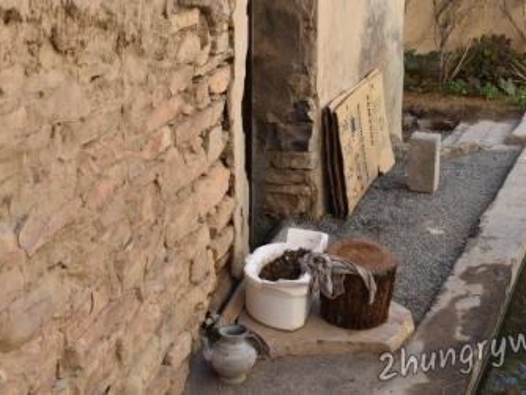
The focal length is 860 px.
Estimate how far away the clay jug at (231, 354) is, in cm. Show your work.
Endpoints: (231, 324), (231, 384)
Physical span: about 25.7 cm
Span in pixels = 384 - 324 = 60 px
Depth = focal length * physical span / span in pixels = 860 * 25.7 / 60 = 368.4 cm
